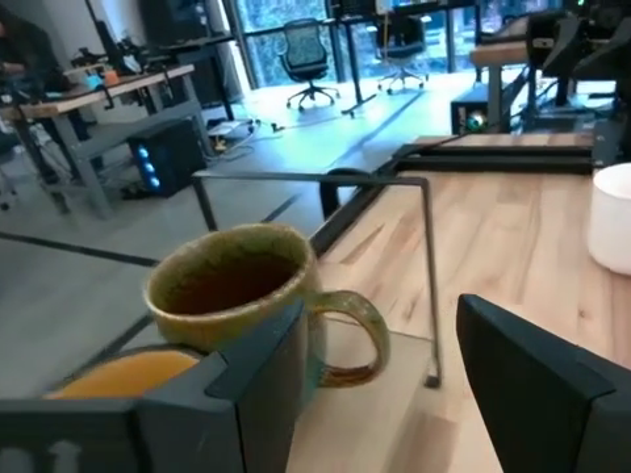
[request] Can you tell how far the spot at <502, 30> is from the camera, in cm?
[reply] Depth: 200.2 centimeters.
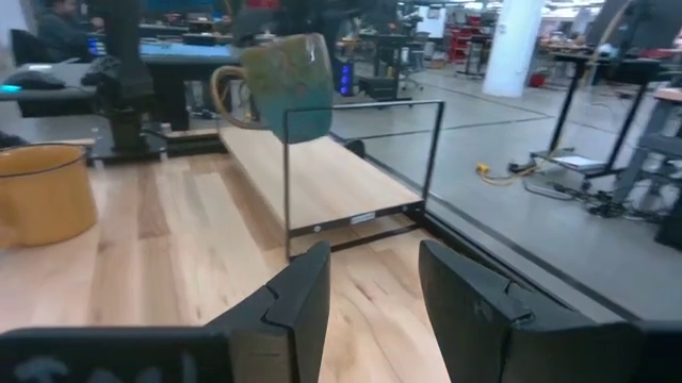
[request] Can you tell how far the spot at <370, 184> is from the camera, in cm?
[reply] Depth: 52.1 centimeters.
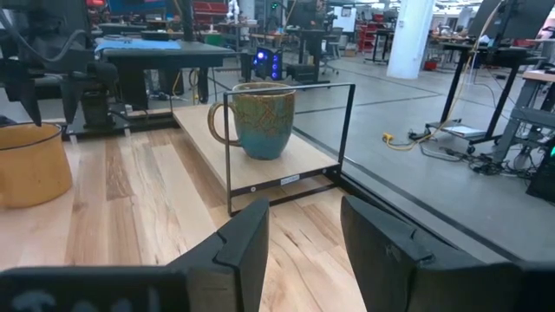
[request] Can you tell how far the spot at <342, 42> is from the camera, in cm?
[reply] Depth: 586.0 centimeters.
